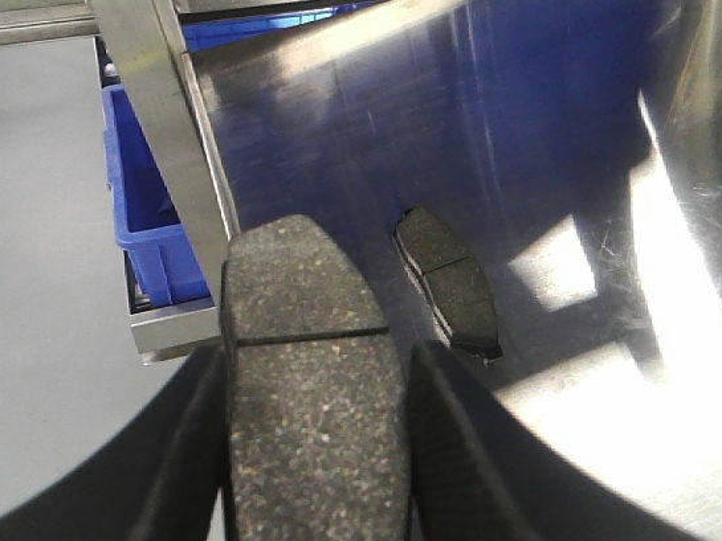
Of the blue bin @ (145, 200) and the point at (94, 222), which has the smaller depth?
The blue bin @ (145, 200).
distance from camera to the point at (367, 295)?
~127 mm.
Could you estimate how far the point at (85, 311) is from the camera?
~1314 mm.
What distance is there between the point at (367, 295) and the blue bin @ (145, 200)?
~884 mm.
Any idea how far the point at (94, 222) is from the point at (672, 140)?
~1317 mm.
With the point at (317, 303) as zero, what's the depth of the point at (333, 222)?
~302 mm.
